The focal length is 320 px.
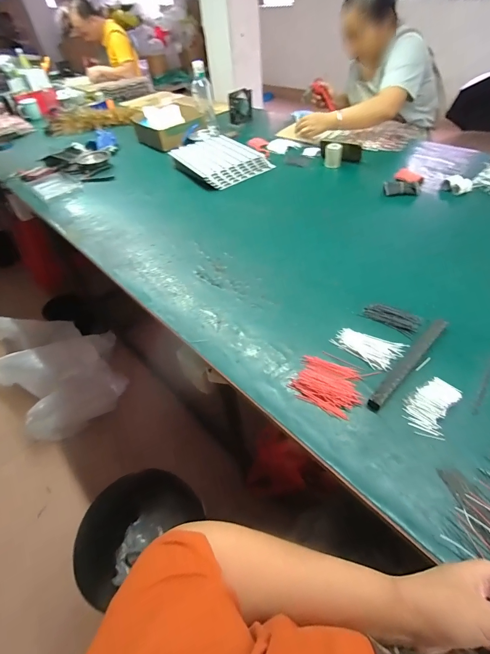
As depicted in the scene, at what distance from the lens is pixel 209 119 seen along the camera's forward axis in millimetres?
1491

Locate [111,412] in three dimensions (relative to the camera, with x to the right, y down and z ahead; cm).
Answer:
(-56.8, 36.5, 137.5)

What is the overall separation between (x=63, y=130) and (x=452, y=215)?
6.580ft

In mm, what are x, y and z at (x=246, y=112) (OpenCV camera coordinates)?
(9, -1063, 1595)

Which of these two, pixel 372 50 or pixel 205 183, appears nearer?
pixel 205 183

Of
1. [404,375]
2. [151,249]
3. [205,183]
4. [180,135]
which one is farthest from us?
[180,135]

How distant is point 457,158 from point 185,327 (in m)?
1.07

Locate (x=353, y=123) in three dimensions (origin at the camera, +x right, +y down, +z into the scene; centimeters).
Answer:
(41.1, -77.1, 121.9)

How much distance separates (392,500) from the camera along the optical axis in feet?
1.41

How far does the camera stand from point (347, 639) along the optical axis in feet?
0.81

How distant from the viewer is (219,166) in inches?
43.62

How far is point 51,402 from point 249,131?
1.59 metres

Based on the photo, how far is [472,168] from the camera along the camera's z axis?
1003 mm

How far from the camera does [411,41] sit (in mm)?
1201

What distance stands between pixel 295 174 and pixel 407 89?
55.3 cm

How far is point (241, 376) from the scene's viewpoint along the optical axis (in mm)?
574

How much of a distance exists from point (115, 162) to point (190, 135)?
346 millimetres

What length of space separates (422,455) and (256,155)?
107.2cm

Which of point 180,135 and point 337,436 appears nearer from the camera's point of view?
point 337,436

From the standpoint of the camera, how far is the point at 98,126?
70.52 inches

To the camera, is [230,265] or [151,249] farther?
[151,249]

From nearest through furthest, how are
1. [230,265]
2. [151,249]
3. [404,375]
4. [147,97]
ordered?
[404,375], [230,265], [151,249], [147,97]

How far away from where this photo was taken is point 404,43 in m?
1.21
